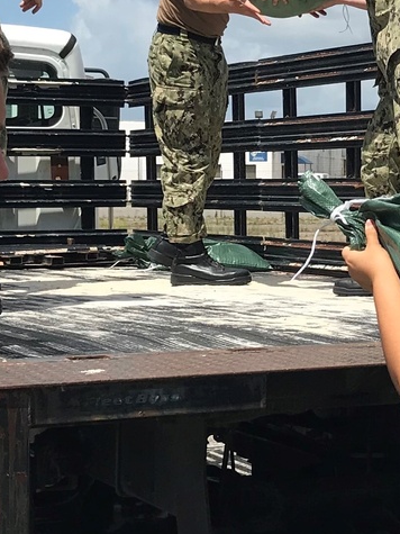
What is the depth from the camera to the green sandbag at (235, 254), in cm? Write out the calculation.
Edge pixels: (207, 249), (269, 263)
Actual span parallel to the image plane ≈ 29.4 cm
Apparent span = √((269 − 207)² + (263 − 249)²) = 64 px
Focal length ≈ 1380 px
Distance from the camera = focal length × actual span ÷ apparent span = 1380 × 29.4 ÷ 64 = 633.9 cm
